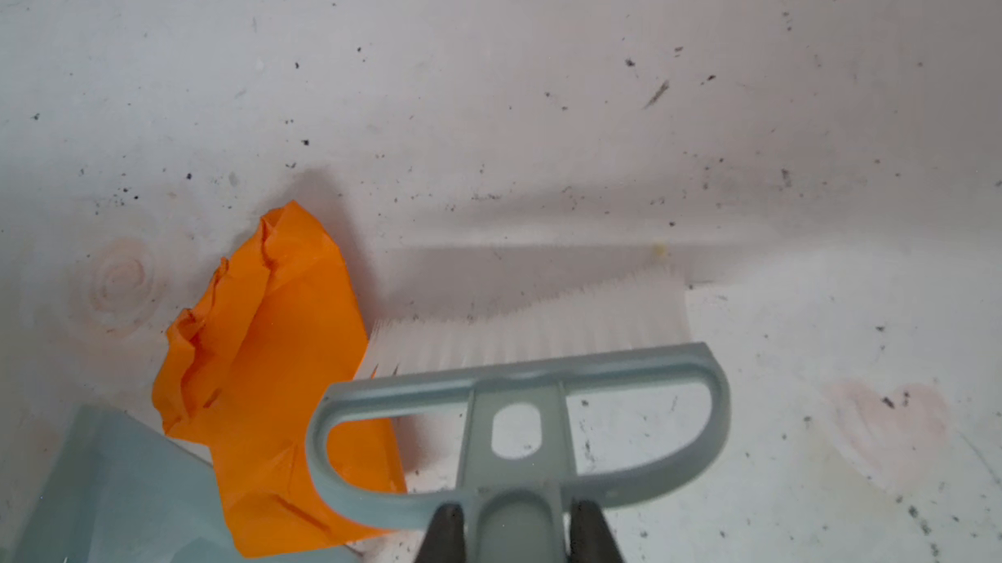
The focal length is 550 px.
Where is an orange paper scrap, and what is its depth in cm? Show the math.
Pixel: (268, 340)
Opposite edges: (153, 396), (356, 368)
Span in pixels = √((356 - 153)² + (396 - 368)²) = 205 px
Real span ≈ 7.3 cm
Distance = focal length × real span / span in pixels = 550 × 7.3 / 205 = 19.6 cm
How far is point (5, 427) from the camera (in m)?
0.227
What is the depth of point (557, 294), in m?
0.192
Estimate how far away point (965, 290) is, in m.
0.170
